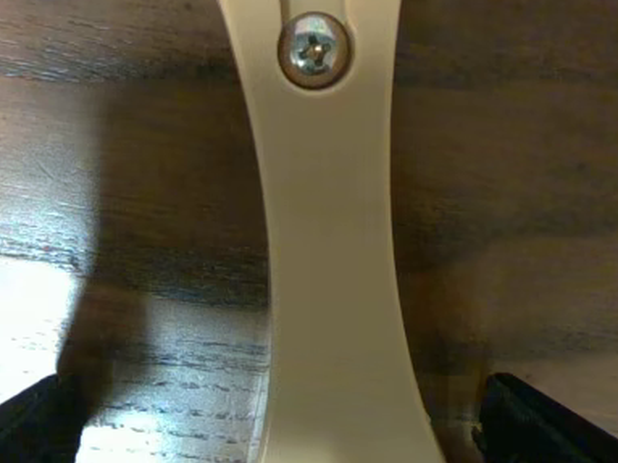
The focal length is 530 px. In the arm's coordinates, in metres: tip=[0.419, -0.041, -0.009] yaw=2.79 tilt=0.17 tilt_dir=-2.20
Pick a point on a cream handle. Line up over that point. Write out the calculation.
Cream handle: at (350, 447)
Where the gripper would land: (274, 417)
Offset right in the picture: about 0.011 m
Offset up in the picture: about 0.004 m
Picture right, in the arm's axes = (cos(yaw), sin(yaw)) = (cos(2.79), sin(2.79)) = (-0.939, 0.344)
Picture up, in the arm's axes = (-sin(yaw), cos(yaw)) = (-0.344, -0.939)
Move = offset right * picture right + offset up * picture up = 0.011 * (-0.939, 0.344) + 0.004 * (-0.344, -0.939) = (-0.012, 0.000) m
New position = tip + move = (0.419, -0.041) + (-0.012, 0.000) = (0.407, -0.041) m
Length of the move = sqrt((-0.012)^2 + 0.000^2) = 0.012 m
Lined up to begin with (within 0.02 m)? 0.012 < 0.02, so yes
